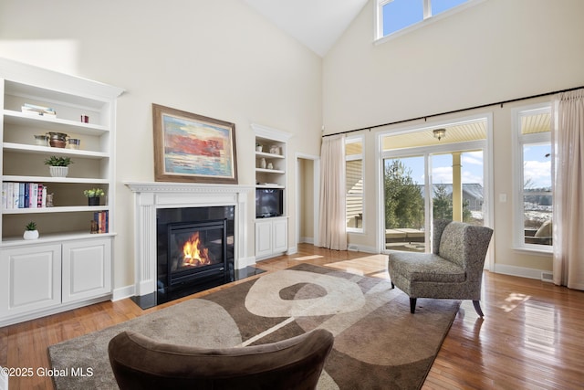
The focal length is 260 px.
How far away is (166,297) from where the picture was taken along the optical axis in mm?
3084

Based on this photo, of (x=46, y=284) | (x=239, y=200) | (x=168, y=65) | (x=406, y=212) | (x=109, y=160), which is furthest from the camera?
(x=406, y=212)

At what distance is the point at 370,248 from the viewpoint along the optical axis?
5402mm

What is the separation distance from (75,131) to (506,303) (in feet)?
17.3

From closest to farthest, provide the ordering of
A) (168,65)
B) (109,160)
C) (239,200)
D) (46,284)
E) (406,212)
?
(46,284) → (109,160) → (168,65) → (239,200) → (406,212)

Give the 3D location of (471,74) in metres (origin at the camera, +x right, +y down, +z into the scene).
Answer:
(2.97, -1.99, 4.28)

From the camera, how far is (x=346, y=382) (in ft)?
5.49

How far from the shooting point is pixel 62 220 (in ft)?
9.63

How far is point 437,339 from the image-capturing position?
7.13ft

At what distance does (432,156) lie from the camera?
191 inches

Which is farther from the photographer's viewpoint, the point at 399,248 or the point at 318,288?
the point at 399,248

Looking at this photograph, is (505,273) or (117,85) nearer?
(117,85)

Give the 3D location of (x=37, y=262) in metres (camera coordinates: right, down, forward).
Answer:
(-2.46, 0.65, 2.50)

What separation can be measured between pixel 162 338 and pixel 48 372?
709mm

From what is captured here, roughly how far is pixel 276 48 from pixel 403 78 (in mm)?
2557

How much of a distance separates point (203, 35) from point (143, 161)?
7.14 feet

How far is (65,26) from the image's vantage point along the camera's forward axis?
8.99 ft

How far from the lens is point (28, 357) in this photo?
1938 mm

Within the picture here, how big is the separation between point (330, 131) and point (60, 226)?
5076mm

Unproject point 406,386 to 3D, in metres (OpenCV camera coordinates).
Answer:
(0.73, 1.22, 1.64)

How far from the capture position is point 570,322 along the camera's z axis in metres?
2.47

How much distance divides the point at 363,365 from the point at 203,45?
14.7 ft

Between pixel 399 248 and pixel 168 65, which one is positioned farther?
pixel 399 248
